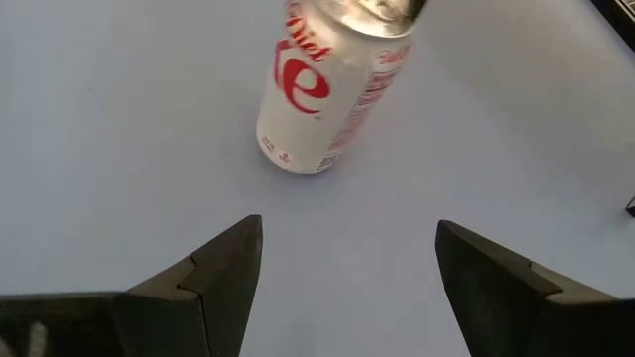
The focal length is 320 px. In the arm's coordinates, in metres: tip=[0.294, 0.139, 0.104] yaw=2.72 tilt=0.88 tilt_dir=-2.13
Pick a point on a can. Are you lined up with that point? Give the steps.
Can: at (327, 84)
Going straight down, the gripper lands at: (310, 292)
Gap right in the picture ≈ -0.007 m (measured in the arm's xy plane; from this camera angle, the point appears right of the landing spot)
Gap up in the picture ≈ 0.077 m
Picture right, in the arm's axes = (cos(yaw), sin(yaw)) = (cos(2.72), sin(2.72)) = (-0.912, 0.409)
Picture up, in the arm's axes = (-sin(yaw), cos(yaw)) = (-0.409, -0.912)
Move = gap right × picture right + gap up × picture up = -0.007 × (-0.912, 0.409) + 0.077 × (-0.409, -0.912) = (-0.025, -0.073) m
Goal = tip + move = (0.294, 0.139) + (-0.025, -0.073) = (0.269, 0.066) m
Distance to move = √((-0.025)² + (-0.073)²) = 0.077 m
Lined up (within 0.02 m)? 0.077 ≥ 0.02, so no
